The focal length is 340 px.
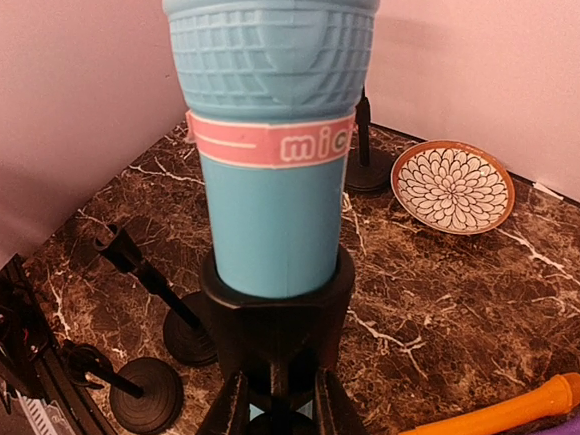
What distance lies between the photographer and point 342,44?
56 millimetres

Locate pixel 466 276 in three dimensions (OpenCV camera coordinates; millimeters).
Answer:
(246, 82, 431)

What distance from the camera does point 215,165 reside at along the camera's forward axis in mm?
70

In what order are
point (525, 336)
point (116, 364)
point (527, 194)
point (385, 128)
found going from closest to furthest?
point (525, 336)
point (116, 364)
point (527, 194)
point (385, 128)

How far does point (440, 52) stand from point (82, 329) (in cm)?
75.3

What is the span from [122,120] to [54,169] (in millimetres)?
204

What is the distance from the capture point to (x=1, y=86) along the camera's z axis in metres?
0.475

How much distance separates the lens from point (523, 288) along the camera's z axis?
1.309 ft

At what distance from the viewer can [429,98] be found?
57.1 cm

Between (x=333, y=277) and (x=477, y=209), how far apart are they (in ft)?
1.610

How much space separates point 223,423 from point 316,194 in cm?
5.5

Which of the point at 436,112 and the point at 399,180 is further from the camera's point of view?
the point at 436,112

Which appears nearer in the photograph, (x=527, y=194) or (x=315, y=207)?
(x=315, y=207)

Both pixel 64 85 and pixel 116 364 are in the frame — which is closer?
pixel 116 364

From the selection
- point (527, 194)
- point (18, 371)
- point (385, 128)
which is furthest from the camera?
point (385, 128)

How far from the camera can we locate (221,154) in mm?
67

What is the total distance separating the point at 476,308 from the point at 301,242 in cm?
42.2

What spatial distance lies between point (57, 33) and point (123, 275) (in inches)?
20.47

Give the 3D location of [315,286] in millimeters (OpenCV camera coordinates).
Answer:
(6, 17, 85)

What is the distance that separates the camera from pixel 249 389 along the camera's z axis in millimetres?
94

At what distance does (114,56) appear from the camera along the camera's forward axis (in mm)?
653

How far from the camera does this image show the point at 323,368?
94 mm

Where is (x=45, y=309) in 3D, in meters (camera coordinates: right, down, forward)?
(-0.455, 0.174, 0.512)
